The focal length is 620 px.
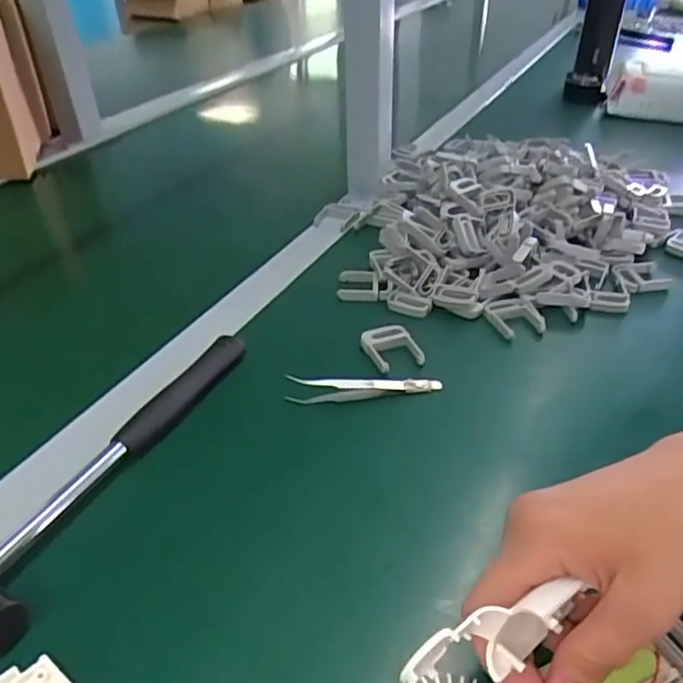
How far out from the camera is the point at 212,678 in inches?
13.17

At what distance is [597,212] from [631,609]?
0.523m

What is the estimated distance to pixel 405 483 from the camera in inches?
17.29

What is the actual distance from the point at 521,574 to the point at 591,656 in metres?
0.042

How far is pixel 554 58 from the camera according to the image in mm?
1557

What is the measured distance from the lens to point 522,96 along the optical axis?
50.19 inches

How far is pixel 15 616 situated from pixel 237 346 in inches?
9.59

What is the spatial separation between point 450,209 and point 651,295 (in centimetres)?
21.5

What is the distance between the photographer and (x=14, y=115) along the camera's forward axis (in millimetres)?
825

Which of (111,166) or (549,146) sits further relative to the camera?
(111,166)

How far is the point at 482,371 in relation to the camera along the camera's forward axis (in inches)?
19.26

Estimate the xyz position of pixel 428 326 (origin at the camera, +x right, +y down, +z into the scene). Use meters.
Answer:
(0.077, -0.010, 0.531)

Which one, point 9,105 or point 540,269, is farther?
point 9,105

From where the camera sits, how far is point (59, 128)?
961 mm

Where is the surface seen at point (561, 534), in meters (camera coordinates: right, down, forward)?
(0.090, 0.079, 0.238)

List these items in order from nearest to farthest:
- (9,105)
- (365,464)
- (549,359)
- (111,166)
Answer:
1. (365,464)
2. (549,359)
3. (9,105)
4. (111,166)

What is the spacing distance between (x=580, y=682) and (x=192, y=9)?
203.9 cm

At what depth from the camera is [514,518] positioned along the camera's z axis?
261mm

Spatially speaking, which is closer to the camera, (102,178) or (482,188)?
(482,188)

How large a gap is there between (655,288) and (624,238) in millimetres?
79

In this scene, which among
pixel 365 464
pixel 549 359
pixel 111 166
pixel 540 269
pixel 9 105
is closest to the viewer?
pixel 365 464

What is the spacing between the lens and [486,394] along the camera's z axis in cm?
47.6

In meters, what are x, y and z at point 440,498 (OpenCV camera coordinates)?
(0.074, 0.116, 0.437)
